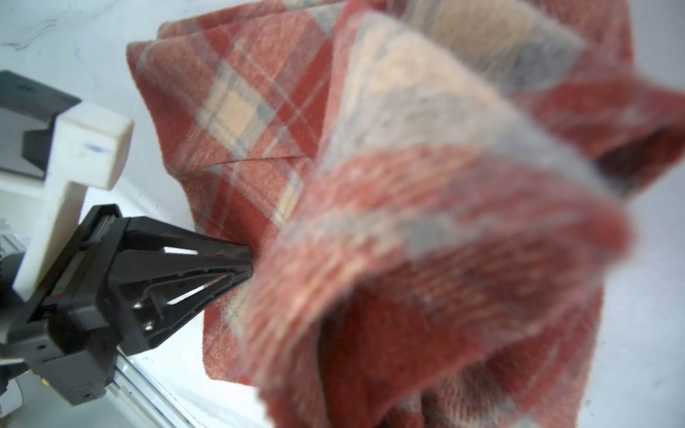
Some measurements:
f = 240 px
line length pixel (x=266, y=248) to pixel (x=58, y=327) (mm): 108
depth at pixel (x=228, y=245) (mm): 179
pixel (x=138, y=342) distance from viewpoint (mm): 149
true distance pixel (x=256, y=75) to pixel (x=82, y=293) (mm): 142
